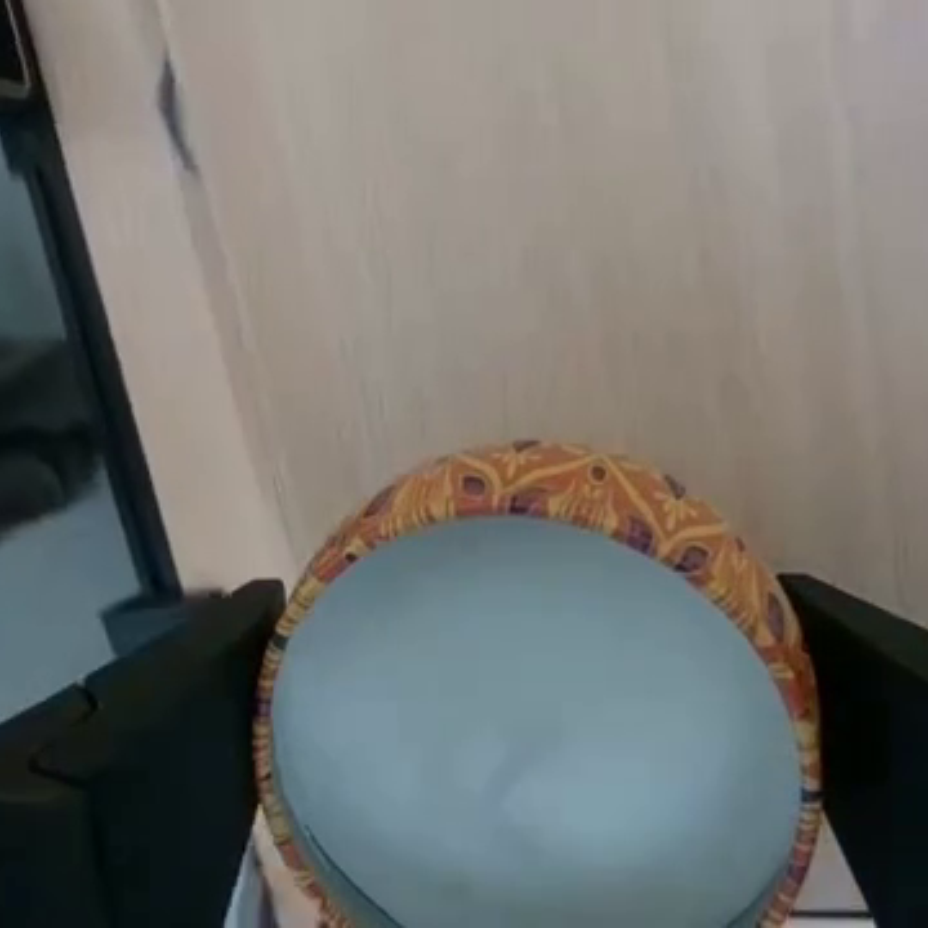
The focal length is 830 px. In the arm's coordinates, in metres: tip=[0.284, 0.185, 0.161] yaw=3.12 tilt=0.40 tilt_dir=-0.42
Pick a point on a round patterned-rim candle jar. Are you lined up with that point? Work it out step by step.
Round patterned-rim candle jar: at (537, 764)
Going straight down, the gripper lands at: (522, 610)
Gap right in the picture ≈ 0.007 m
Gap up in the picture ≈ -0.010 m
Picture right, in the arm's axes = (cos(yaw), sin(yaw)) = (cos(3.12), sin(3.12)) = (-1.000, 0.022)
Picture up, in the arm's axes = (-sin(yaw), cos(yaw)) = (-0.022, -1.000)
Move = gap right * picture right + gap up * picture up = 0.007 * (-1.000, 0.022) + (-0.010) * (-0.022, -1.000) = (-0.007, 0.010) m
Target = tip + move = (0.284, 0.185) + (-0.007, 0.010) = (0.277, 0.195) m
Length of the move = sqrt((-0.007)^2 + 0.010^2) = 0.012 m
Lined up (within 0.02 m)? 0.012 < 0.02, so yes
